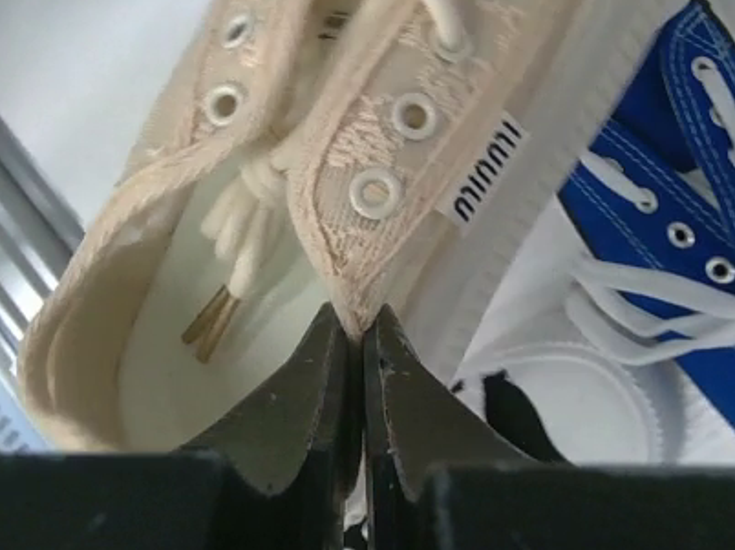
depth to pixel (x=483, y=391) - 11.9 inches.
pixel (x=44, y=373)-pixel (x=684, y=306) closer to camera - Pixel (x=44, y=373).
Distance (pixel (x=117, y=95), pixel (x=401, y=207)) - 12.2 inches.
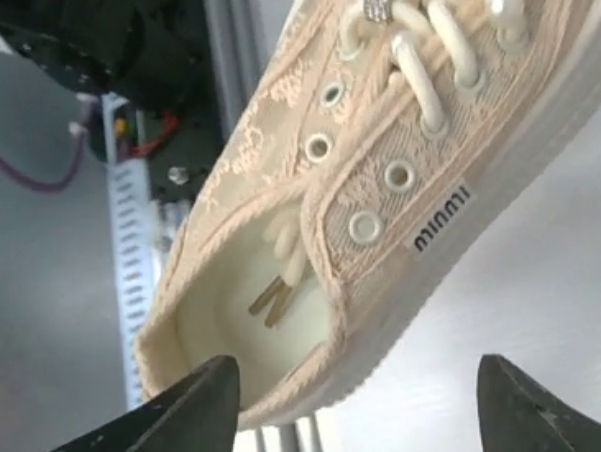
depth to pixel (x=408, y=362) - 15.1 inches.
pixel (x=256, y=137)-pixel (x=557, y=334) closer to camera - Pixel (x=256, y=137).
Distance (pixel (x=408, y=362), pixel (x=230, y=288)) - 8.1 inches.
